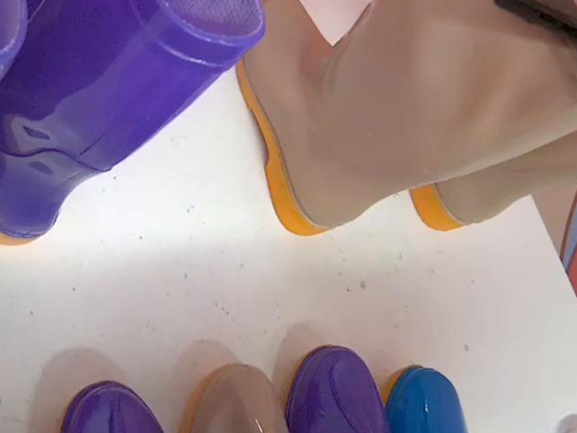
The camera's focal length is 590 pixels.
Looking through the camera, pixel (0, 319) is about 36.8 cm away.
Pixel (382, 105) is at a depth of 45.8 cm.
Pixel (471, 410) lies at a distance from pixel (571, 304) of about 22.8 cm.
Between pixel (425, 151) and pixel (31, 343), the lens is nearest to pixel (31, 343).
Between pixel (571, 304) and pixel (471, 410), the one lying at greater depth is pixel (571, 304).
The depth of pixel (556, 408) is 69.6 cm.
